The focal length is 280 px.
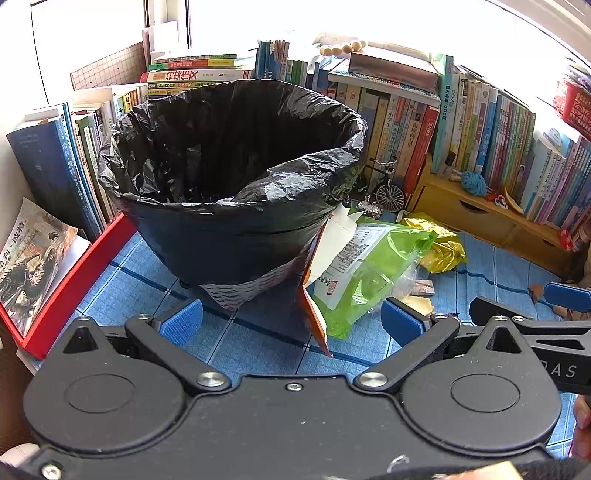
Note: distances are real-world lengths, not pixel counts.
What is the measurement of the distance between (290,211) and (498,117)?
49.2 cm

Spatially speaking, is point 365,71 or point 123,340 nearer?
point 123,340

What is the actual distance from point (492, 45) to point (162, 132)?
78.1 cm

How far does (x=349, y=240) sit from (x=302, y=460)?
31.5cm

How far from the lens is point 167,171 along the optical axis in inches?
15.03

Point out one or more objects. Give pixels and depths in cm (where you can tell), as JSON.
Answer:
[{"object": "orange-and-white carton", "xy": [325, 259], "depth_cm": 32.0}, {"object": "red box", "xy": [67, 281], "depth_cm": 31.8}, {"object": "green plastic bag", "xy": [369, 273], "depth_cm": 30.0}, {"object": "black bag", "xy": [236, 174], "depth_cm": 42.6}, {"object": "gold foil wrapper", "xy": [440, 244]}]

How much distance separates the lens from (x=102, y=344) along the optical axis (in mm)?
64

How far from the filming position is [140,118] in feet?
1.044

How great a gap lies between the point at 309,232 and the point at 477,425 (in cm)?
23.4

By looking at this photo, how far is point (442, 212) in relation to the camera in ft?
1.698

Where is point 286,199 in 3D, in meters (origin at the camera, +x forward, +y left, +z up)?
(0.193, 0.005, 0.024)

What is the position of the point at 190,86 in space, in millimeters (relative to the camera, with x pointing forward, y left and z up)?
(486, 213, 302)

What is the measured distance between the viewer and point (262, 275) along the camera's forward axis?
30.2 cm

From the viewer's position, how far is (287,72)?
0.439 m

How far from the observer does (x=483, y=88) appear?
37.1 cm

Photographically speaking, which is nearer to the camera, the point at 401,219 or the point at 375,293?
the point at 375,293

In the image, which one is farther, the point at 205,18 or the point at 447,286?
the point at 205,18

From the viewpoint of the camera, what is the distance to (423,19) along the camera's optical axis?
0.479 metres
